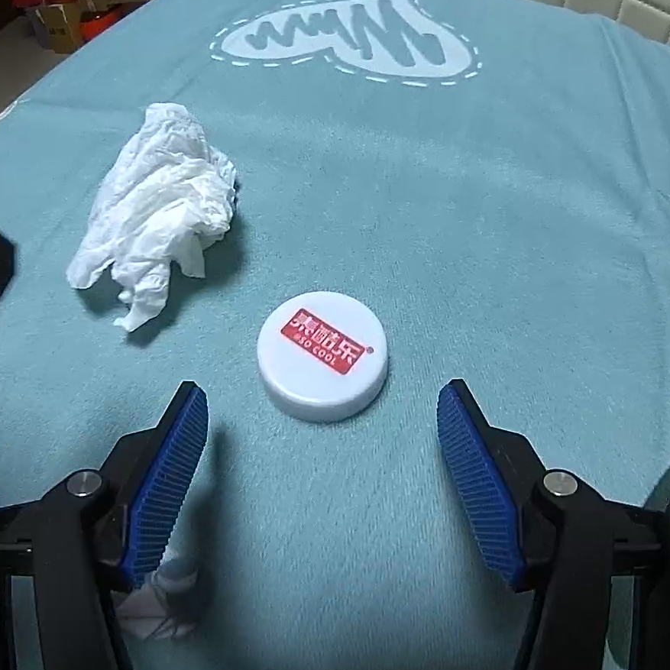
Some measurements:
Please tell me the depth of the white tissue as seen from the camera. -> About 14.8 centimetres.
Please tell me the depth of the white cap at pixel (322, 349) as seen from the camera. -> About 13.5 centimetres.
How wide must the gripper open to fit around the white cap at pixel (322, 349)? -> About 3.7 centimetres.
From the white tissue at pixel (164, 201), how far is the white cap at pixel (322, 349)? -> About 7.1 centimetres.
